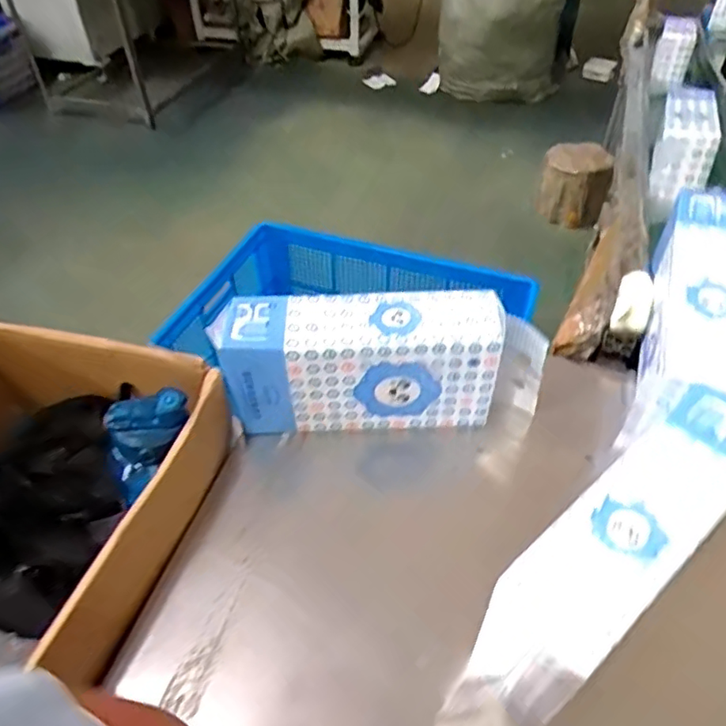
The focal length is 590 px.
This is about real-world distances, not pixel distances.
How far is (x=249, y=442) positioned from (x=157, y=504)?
16.6 cm

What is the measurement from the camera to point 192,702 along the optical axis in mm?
549

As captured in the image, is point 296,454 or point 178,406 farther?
point 296,454

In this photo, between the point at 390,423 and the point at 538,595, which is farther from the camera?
the point at 390,423

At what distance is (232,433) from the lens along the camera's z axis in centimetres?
73.4

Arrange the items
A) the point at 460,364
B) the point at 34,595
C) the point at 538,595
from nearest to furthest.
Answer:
1. the point at 538,595
2. the point at 460,364
3. the point at 34,595

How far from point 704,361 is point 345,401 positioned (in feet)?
1.293

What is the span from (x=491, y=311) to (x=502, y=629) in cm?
34.2

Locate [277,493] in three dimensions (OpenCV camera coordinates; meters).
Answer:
(-0.107, 0.165, 0.744)

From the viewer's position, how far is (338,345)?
2.111ft

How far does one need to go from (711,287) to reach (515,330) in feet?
0.744

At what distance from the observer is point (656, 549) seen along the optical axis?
0.477 m

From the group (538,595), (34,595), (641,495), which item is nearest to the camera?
(538,595)

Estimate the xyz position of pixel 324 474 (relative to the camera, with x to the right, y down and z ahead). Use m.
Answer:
(-0.050, 0.143, 0.763)

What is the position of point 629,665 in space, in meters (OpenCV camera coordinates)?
(0.329, 0.374, 0.736)

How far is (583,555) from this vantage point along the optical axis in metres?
0.478

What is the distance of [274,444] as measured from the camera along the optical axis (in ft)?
2.490

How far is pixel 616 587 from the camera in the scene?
46.2 cm

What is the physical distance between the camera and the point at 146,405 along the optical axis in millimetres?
682

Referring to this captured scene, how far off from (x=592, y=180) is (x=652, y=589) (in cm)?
227.0

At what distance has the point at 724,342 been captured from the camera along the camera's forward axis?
63.0cm

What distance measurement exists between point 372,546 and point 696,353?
0.416 meters

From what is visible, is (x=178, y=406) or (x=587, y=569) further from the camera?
(x=178, y=406)
